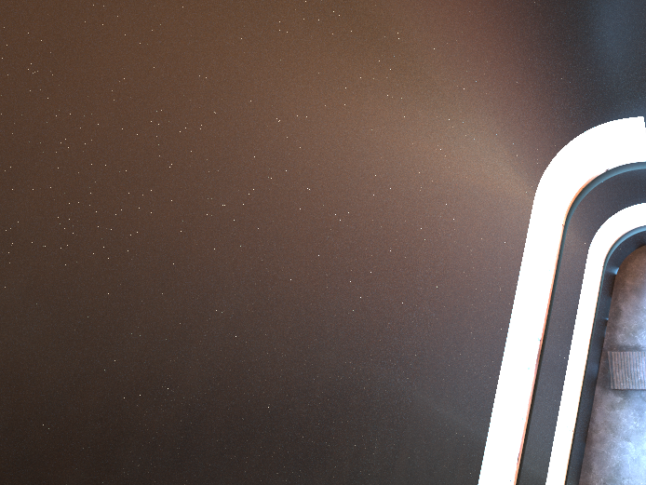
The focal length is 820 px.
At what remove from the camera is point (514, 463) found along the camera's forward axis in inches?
239

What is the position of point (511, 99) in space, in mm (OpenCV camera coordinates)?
(857, -648, 3652)

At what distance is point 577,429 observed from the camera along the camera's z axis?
9287mm

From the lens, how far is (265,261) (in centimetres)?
199

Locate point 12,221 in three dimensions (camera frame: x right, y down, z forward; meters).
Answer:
(-0.47, -0.03, 1.24)

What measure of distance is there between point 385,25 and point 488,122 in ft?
4.35

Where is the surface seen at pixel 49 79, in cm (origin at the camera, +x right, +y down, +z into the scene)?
(-42, -25, 124)

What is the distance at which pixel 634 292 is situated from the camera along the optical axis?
1052cm

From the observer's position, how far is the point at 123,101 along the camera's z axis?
1398 mm

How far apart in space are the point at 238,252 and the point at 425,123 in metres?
1.20

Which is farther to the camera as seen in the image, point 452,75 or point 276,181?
point 452,75

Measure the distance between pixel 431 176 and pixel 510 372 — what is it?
11.4 ft

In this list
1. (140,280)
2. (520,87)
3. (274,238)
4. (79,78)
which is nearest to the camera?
(79,78)

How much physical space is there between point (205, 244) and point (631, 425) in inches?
385

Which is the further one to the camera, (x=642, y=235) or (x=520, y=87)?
(x=642, y=235)

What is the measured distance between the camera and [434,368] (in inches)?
139

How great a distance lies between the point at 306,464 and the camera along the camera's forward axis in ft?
8.14

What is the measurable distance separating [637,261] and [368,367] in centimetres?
865

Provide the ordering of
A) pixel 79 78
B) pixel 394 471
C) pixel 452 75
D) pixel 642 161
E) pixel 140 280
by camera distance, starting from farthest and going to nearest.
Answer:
pixel 642 161 > pixel 394 471 > pixel 452 75 > pixel 140 280 > pixel 79 78

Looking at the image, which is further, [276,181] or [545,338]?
[545,338]

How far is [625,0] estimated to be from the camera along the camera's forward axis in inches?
121

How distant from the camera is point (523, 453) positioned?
6.16 meters

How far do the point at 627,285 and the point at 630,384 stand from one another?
121 centimetres
